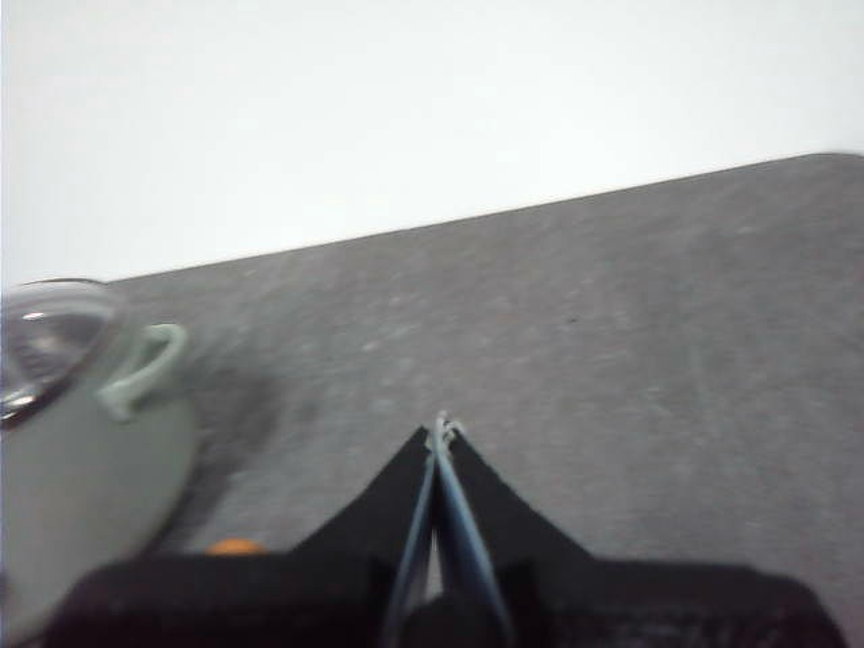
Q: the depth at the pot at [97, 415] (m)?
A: 0.348m.
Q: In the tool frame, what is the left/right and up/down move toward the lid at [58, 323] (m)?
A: Left: 0.285m / down: 0.094m.
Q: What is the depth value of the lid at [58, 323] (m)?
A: 0.456m.
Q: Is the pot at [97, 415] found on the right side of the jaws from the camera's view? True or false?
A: False.
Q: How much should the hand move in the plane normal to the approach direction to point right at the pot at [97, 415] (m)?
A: Left: 0.195m / down: 0.103m.
